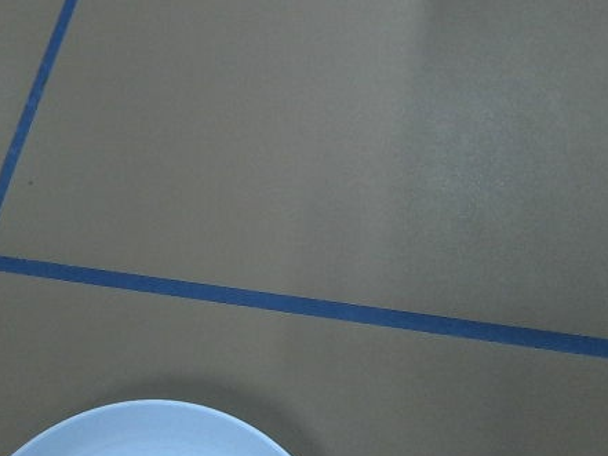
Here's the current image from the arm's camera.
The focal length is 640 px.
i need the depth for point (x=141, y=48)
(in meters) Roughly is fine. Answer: 0.45 m
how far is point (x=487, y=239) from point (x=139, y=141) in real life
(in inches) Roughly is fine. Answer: 9 in
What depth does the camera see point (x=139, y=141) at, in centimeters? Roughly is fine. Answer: 42 cm
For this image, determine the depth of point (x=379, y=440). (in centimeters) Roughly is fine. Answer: 33 cm
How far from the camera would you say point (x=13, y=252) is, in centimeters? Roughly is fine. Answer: 41 cm
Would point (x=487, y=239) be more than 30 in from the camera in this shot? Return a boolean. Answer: False
